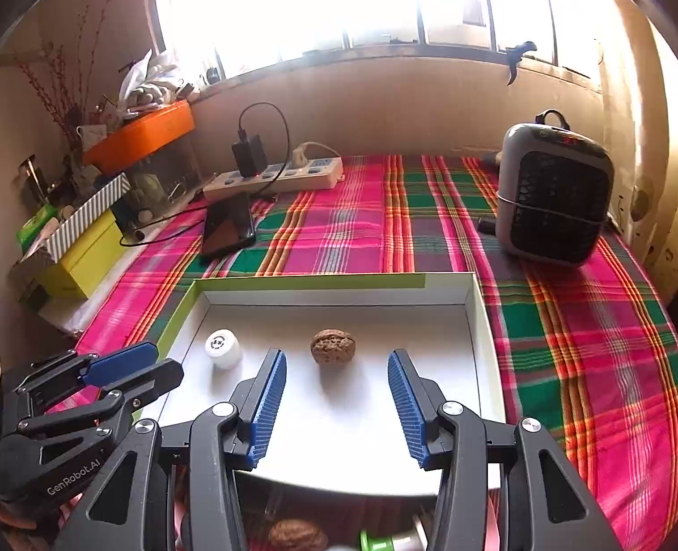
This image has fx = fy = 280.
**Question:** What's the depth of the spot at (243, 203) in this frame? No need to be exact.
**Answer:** 39 cm

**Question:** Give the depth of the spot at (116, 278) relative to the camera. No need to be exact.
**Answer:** 34 cm

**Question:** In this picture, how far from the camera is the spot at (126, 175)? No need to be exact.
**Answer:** 40 cm

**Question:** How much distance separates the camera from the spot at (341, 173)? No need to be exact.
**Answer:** 43 cm

